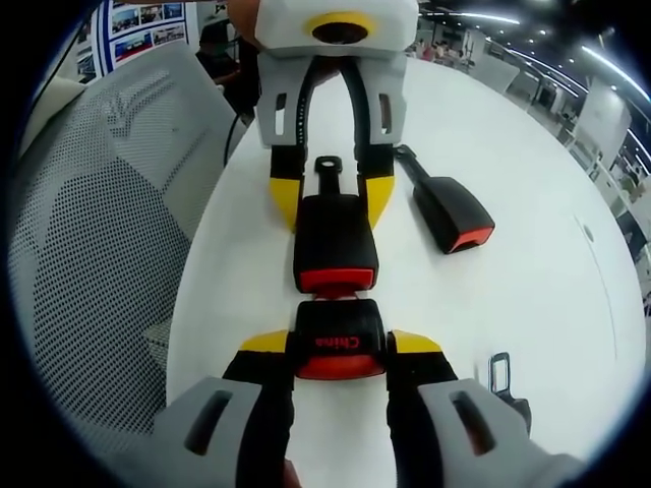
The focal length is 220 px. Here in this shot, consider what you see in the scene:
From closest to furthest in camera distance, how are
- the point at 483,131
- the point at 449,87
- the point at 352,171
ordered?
the point at 352,171 → the point at 483,131 → the point at 449,87

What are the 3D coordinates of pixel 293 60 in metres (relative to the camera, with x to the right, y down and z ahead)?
(-0.022, -0.105, 0.089)

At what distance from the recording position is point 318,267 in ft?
0.40

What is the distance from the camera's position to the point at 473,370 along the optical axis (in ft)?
0.37

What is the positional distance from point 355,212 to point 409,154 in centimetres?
14.2

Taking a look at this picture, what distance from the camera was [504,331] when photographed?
0.13 m

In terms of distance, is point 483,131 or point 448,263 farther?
point 483,131

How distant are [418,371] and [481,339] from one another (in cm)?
10.4

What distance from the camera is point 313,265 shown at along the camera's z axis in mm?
123

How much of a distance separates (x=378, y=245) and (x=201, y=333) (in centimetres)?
15.3

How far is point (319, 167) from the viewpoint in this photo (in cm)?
21.1

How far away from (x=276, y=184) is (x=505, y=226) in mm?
245

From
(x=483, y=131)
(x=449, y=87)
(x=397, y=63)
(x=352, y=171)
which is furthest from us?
(x=449, y=87)

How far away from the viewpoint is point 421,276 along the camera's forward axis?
0.16 metres

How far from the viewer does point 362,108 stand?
0.12 meters

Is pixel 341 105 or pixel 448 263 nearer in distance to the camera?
pixel 448 263

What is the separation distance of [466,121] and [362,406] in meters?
0.49

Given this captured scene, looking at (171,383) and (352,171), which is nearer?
(171,383)

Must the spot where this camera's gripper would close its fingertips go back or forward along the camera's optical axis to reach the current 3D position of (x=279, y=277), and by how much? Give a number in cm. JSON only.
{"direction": "forward", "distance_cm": 2.9}

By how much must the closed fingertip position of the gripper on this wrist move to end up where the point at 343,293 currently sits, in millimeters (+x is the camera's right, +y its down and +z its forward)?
(3, -32, 6)

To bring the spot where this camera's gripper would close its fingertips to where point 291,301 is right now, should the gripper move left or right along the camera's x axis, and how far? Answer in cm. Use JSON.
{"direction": "left", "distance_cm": 3.2}

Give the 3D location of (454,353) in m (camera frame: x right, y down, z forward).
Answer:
(0.087, 0.078, 0.123)

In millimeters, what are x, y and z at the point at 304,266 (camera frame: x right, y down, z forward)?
(-16, 13, 124)

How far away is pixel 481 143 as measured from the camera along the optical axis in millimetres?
283

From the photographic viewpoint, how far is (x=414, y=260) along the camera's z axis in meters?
0.17

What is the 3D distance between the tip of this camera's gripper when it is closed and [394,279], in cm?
6.4

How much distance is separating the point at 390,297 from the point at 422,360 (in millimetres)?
74
